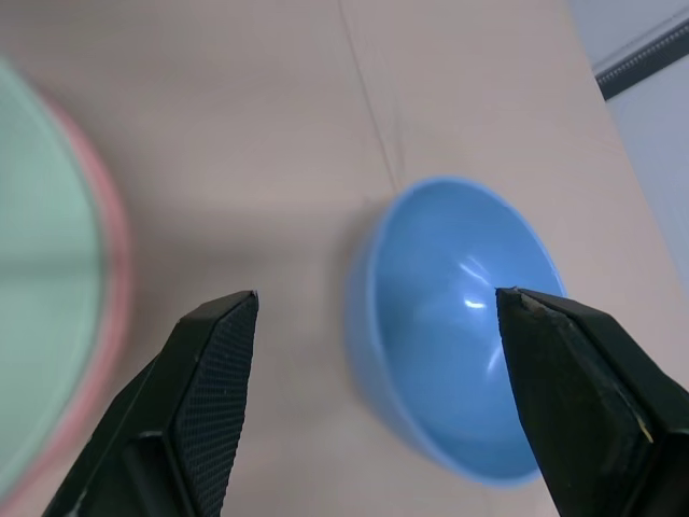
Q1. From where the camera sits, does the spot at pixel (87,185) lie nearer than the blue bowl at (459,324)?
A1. yes

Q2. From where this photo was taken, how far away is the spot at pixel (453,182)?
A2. Somewhere near 24.1 cm.

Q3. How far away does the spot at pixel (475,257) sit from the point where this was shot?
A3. 27.0 cm.

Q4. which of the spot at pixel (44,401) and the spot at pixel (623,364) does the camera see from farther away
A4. It would be the spot at pixel (44,401).

